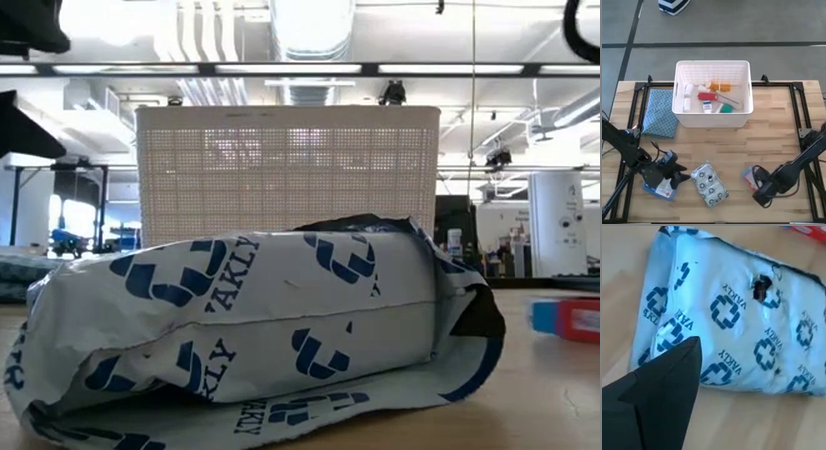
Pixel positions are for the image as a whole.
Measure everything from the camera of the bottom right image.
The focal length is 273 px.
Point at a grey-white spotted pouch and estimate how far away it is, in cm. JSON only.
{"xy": [730, 337], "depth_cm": 20.5}
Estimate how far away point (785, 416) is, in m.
0.27
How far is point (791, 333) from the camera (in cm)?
24.9
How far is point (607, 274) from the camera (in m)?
0.21
